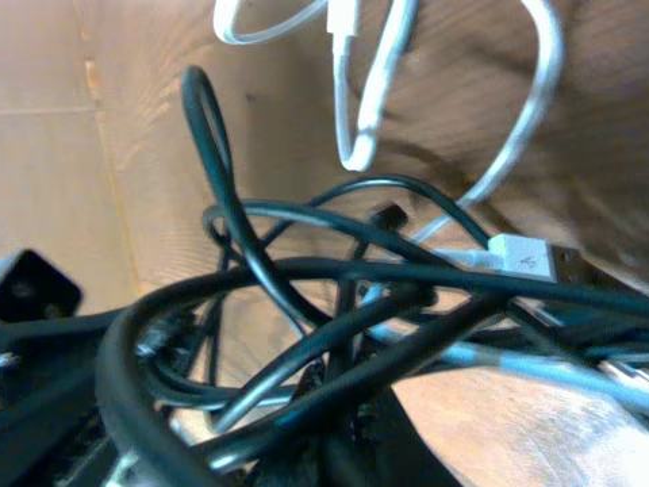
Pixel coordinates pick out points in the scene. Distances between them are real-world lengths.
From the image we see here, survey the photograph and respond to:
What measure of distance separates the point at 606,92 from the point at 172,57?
14.55 inches

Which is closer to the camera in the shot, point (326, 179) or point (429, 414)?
point (429, 414)

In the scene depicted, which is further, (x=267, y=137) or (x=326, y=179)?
(x=267, y=137)

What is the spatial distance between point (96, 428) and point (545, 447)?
0.493 feet

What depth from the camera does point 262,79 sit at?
0.832 feet

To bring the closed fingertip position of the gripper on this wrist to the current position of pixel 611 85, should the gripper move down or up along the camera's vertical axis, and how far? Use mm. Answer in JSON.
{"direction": "up", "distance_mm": 73}

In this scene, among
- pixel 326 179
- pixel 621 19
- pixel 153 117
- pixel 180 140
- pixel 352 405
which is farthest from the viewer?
pixel 153 117

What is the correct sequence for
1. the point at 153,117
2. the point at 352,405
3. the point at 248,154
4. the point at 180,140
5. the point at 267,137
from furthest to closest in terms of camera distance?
1. the point at 153,117
2. the point at 180,140
3. the point at 248,154
4. the point at 267,137
5. the point at 352,405

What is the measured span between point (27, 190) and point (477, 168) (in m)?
0.799

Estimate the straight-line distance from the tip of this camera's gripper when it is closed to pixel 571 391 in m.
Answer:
0.082

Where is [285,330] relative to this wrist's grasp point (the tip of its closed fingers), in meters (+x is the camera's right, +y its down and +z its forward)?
(-0.027, 0.025, 0.203)

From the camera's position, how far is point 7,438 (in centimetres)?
13.1

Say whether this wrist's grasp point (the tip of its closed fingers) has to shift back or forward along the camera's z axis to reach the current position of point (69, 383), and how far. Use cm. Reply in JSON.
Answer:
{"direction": "forward", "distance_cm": 4.8}

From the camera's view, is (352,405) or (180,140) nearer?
(352,405)

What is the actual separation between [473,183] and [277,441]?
4.29 inches

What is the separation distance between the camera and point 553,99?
0.385 ft

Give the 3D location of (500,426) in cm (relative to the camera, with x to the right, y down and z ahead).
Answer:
(6.3, 6.6, 15.6)

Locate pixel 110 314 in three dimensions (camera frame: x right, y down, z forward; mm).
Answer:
(-82, 27, 168)

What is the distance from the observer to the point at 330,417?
7.1 cm

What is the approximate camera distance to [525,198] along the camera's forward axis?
5.14 inches

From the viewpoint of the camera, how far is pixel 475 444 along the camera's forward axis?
169 millimetres

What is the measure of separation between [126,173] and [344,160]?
59.7cm

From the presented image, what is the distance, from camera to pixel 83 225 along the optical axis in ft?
2.511

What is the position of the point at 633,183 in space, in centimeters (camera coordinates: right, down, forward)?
(7.6, -1.5, 10.6)

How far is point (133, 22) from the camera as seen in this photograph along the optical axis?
0.478m

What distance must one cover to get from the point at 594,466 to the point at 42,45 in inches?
36.40

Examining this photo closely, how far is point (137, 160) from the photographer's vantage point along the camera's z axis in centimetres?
60.6
